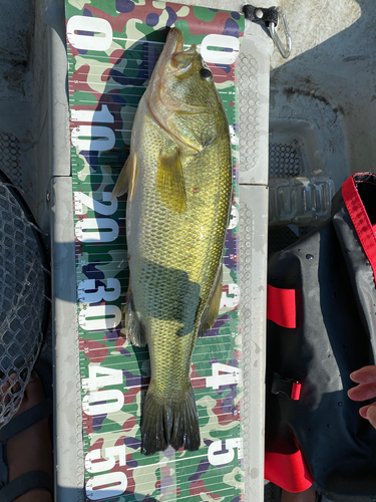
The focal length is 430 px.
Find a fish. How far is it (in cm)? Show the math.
Position in the image: (175, 233)
Endpoints: (163, 450), (181, 34)
Apparent size = sqrt((181 - 163)^2 + (450 - 34)^2) = 416 px
Real size ≈ 44.3 cm
Depth = focal length * real size / apparent size = 430 * 44.3 / 416 = 45.8 cm
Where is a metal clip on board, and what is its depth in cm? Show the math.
Position in the image: (271, 25)
Endpoints: (252, 5), (290, 53)
Apparent size = sqrt((290 - 252)^2 + (53 - 5)^2) = 61 px
Real size ≈ 7.4 cm
Depth = focal length * real size / apparent size = 430 * 7.4 / 61 = 52.2 cm
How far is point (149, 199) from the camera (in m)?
0.455
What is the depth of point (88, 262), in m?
0.497
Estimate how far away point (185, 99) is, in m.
0.460
